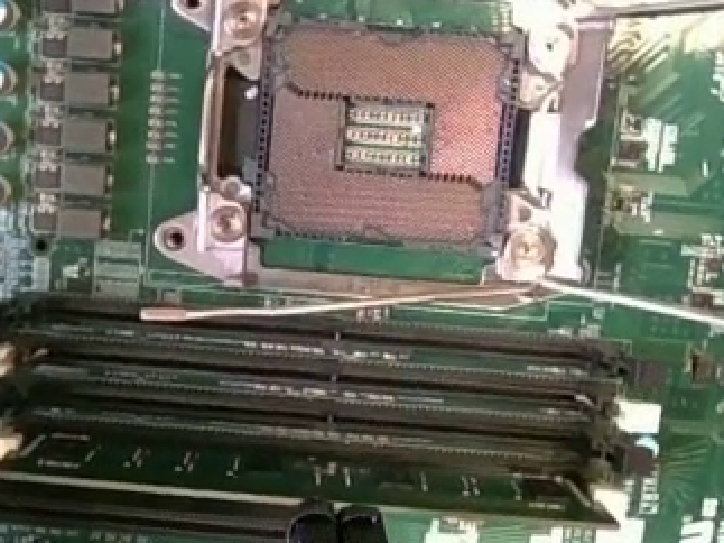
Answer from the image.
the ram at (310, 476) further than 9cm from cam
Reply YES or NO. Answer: YES.
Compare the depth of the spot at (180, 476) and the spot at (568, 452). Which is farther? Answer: The spot at (568, 452).
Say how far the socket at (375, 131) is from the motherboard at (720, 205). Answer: ~8.3cm.
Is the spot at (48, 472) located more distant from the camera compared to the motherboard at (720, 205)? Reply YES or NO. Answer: NO.
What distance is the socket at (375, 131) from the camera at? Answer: ~20.6cm.
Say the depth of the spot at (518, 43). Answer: ~20.3cm.
